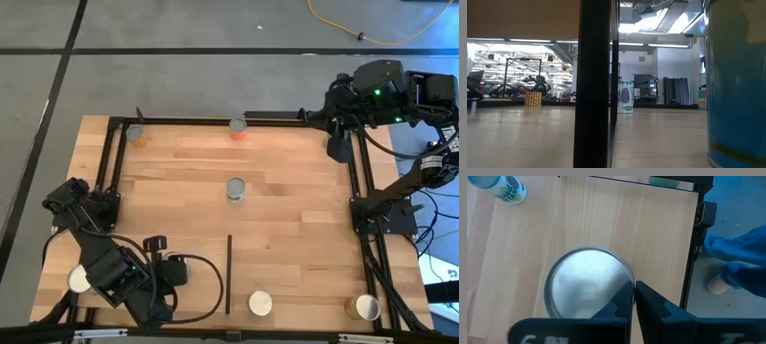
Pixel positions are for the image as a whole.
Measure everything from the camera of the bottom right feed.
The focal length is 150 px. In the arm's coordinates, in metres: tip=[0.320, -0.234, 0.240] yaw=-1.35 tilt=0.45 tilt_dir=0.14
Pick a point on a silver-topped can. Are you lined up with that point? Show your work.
Silver-topped can: pixel (584, 286)
Spot straight below the gripper: (623, 282)
Error right in the picture ≈ -0.037 m
Error up in the picture ≈ 0.000 m
Picture right, in the arm's axes = (cos(yaw), sin(yaw)) = (cos(-1.35), sin(-1.35)) = (0.219, -0.976)
Picture up, in the arm's axes = (-sin(yaw), cos(yaw)) = (0.976, 0.219)
Move = error right × picture right + error up × picture up = -0.037 × (0.219, -0.976) + 0.000 × (0.976, 0.219) = (-0.008, 0.036) m
Goal = tip + move = (0.320, -0.234) + (-0.008, 0.036) = (0.312, -0.198) m
Distance to move = √((-0.008)² + 0.036²) = 0.037 m
Lined up (within 0.02 m)? 0.037 ≥ 0.02, so no
